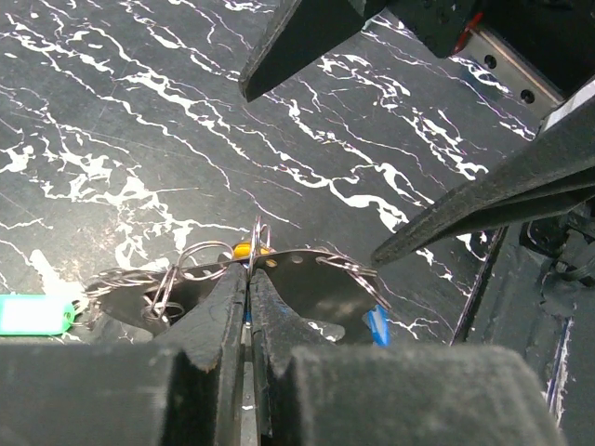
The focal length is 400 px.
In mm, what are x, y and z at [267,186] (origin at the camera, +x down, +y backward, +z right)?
(-28, -311, -24)

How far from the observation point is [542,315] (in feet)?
1.05

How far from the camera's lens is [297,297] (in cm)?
15.2

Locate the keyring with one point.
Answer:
(314, 286)

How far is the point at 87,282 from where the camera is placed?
9.22 inches

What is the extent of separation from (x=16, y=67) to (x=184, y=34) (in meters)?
0.15

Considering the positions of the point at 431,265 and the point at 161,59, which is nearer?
the point at 431,265

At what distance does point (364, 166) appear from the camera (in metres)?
0.35

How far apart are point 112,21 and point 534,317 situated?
1.447 feet

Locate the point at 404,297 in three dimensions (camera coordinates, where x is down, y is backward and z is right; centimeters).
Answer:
(5.3, -29.3, 7.5)

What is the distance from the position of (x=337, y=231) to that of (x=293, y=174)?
2.33 inches

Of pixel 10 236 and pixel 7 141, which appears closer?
pixel 10 236

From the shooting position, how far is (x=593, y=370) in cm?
30.1

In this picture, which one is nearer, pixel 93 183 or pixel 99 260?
pixel 99 260

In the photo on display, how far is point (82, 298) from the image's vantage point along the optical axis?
22.8 cm

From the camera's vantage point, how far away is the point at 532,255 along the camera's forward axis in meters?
0.35

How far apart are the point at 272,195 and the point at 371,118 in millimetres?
141

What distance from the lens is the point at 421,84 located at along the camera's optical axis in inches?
17.23
